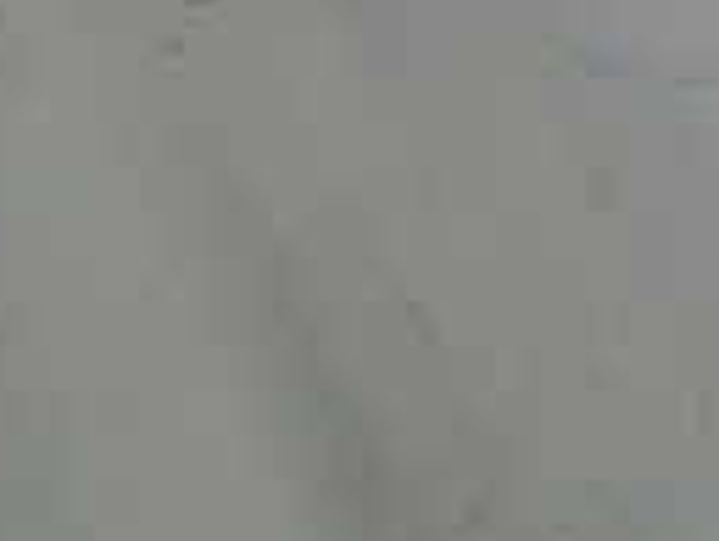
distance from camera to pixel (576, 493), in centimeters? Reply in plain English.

The distance from the camera to pixel (576, 493) is 25.7 centimeters.

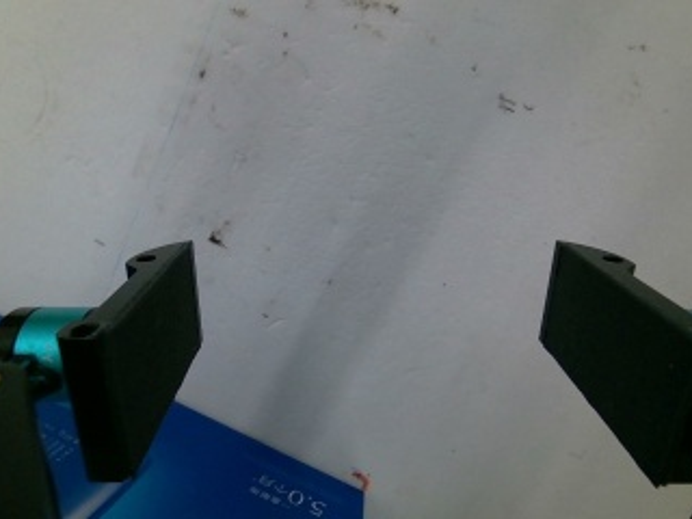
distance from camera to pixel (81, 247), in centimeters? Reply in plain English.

The distance from the camera to pixel (81, 247) is 22.4 centimeters.

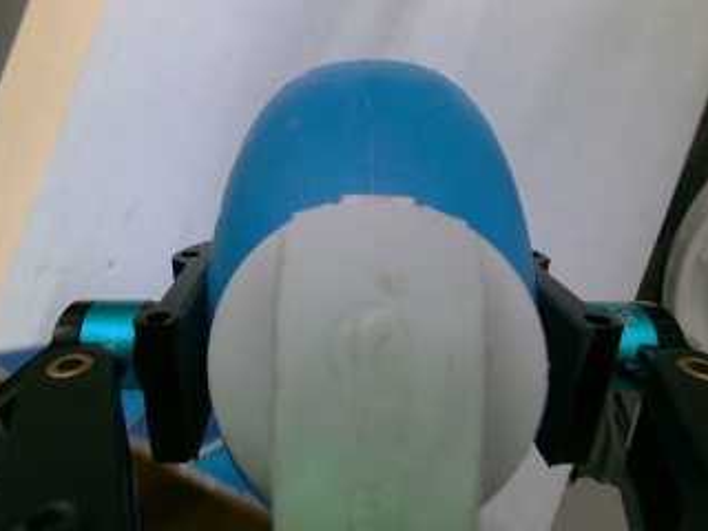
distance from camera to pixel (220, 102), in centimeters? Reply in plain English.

The distance from the camera to pixel (220, 102) is 40.6 centimeters.

